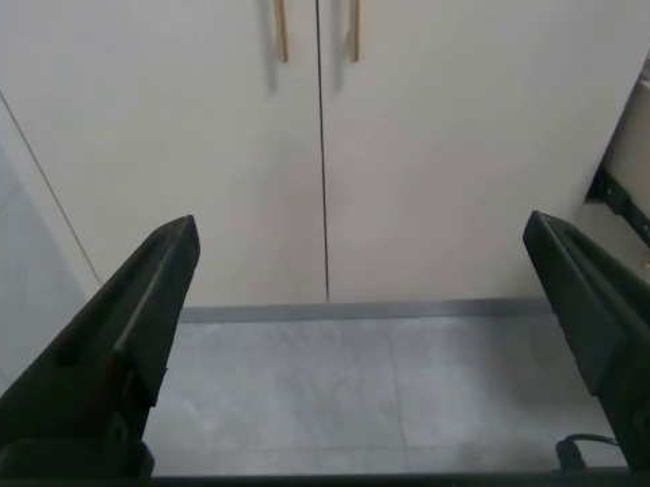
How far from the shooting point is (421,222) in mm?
735

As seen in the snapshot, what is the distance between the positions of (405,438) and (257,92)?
0.63 metres

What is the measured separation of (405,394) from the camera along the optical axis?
2.790 feet

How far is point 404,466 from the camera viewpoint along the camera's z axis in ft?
2.46

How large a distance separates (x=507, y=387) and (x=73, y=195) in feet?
2.72

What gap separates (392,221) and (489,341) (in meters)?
0.39

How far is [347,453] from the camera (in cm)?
77.3

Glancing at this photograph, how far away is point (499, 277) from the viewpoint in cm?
83.6

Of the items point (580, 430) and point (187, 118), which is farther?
point (580, 430)

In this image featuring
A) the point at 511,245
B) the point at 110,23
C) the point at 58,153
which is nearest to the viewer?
the point at 110,23

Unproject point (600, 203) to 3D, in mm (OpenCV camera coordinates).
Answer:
(448, -65, 716)

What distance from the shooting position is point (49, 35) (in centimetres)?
51.4

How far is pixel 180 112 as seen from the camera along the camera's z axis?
0.59 metres

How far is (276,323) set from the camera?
0.97 meters

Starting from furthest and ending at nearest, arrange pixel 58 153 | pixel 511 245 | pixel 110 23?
1. pixel 511 245
2. pixel 58 153
3. pixel 110 23

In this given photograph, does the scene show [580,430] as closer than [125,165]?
No

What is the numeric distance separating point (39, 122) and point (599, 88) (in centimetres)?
74.2

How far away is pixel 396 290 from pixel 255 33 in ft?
1.69

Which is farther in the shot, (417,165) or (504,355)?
(504,355)

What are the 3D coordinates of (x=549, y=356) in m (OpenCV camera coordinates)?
(0.458, 0.232, 0.899)

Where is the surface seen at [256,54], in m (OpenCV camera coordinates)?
(-0.084, -0.230, 0.543)

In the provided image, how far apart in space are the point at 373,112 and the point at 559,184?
33.0cm

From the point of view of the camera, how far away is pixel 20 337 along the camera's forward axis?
625 mm
